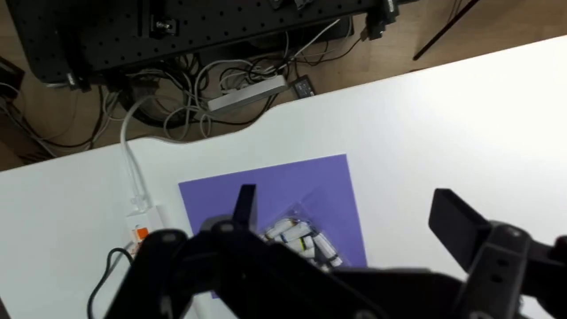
Camera-to-pixel (531,29) range?
A) 228.9 cm
B) 117.6 cm
C) 60.5 cm
B)
How far does the camera sit from pixel (308,99)?
A) 115.0 cm
B) 56.7 cm
C) 233.2 cm
B)
How far do you reckon pixel (196,78) is from pixel (531,29)?
A) 127.0 cm
B) 87.6 cm
C) 184.0 cm
A)
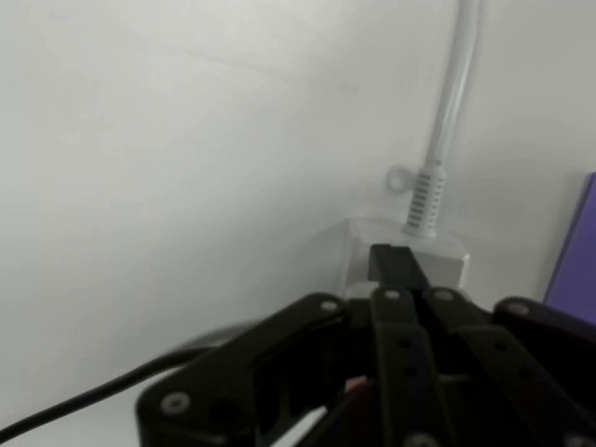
Camera-to-pixel (241,277) range?
A) 22.9 cm
B) 37.5 cm
C) 101.2 cm
D) 61.6 cm
A)
How far does the camera sit from pixel (50,63)?
A) 45.4 cm
B) 21.1 cm
B)
How far do you reckon pixel (194,135) is from pixel (81,225)?
A) 39.4 cm
B) 22.5 cm
C) 12.9 cm
D) 7.4 cm
D)
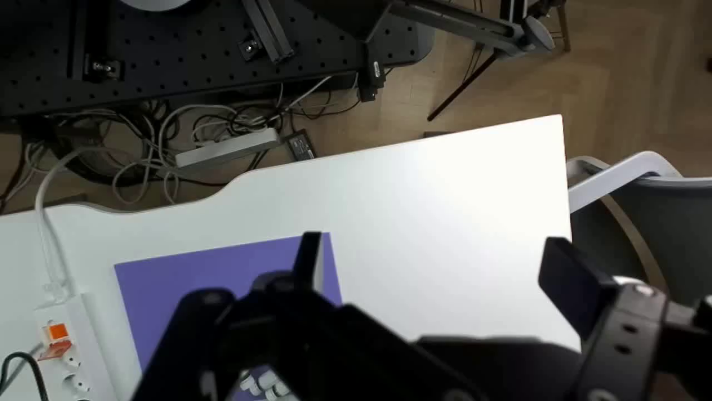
Camera-to-pixel (229,136) range?
A) 129.7 cm
B) 241.0 cm
C) 447.7 cm
A)
How far does the camera sit from pixel (231,136)?
A) 59.9 cm
B) 129.6 cm
C) 190.7 cm
D) 88.1 cm
B)
How far do you reckon pixel (117,170) is from pixel (229,136)?
A) 75.3 cm
B) 39.6 cm
B)
